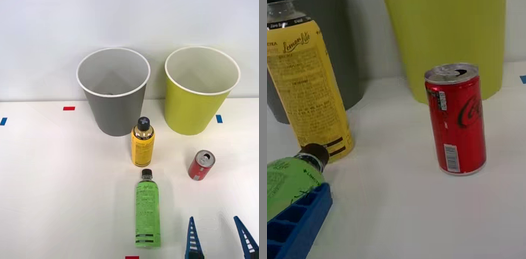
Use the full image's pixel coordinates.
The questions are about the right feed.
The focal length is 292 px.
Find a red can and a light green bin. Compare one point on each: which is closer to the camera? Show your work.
Red can: at (456, 118), depth ≈ 26.3 cm
Light green bin: at (447, 7), depth ≈ 37.2 cm
Compare the depths: 26.3 < 37.2
Closer to the camera: red can
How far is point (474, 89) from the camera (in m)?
0.260
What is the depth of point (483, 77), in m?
0.436
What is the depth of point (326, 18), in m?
0.417
